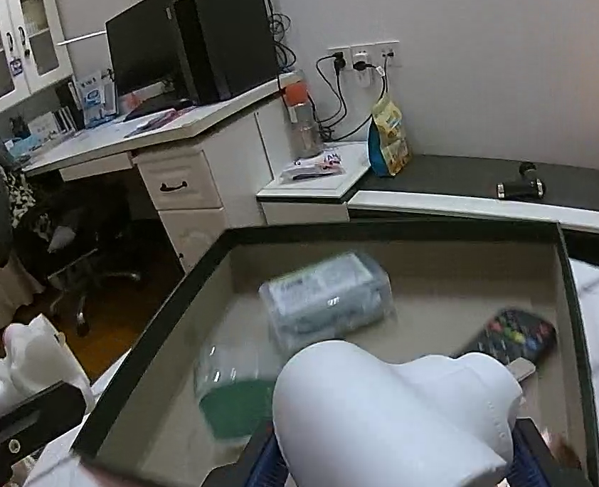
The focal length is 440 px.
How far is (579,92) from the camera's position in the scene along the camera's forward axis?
40.08 inches

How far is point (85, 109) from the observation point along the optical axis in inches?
83.79

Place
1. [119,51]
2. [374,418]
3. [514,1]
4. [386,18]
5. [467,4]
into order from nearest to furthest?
[374,418] → [514,1] → [467,4] → [386,18] → [119,51]

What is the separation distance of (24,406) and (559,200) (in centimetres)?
113.4

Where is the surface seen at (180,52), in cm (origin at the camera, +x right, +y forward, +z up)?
(-39.1, 125.0, 59.8)

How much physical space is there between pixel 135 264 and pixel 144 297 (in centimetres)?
26.5

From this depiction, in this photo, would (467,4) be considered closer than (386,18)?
Yes

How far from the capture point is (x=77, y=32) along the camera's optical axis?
6.408ft

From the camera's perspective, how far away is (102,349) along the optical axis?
1.656 metres

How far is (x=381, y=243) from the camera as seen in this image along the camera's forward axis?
1.113 feet

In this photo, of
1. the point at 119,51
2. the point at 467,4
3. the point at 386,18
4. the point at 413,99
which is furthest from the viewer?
the point at 119,51

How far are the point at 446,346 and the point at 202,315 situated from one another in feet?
0.634

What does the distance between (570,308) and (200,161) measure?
1071mm

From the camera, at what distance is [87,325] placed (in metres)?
1.785

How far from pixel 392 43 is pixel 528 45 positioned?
0.412m

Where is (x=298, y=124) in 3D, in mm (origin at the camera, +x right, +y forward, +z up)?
(-15, 1432, 394)

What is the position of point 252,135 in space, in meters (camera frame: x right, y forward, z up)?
(-0.152, 1.314, 0.328)

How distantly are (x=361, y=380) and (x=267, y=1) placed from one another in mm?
1563

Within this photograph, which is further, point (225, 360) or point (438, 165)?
point (438, 165)

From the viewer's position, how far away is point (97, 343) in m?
1.696

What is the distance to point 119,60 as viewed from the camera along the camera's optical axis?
1653 millimetres

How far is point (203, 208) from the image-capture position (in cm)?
126.9

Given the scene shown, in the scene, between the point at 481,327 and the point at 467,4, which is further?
the point at 467,4
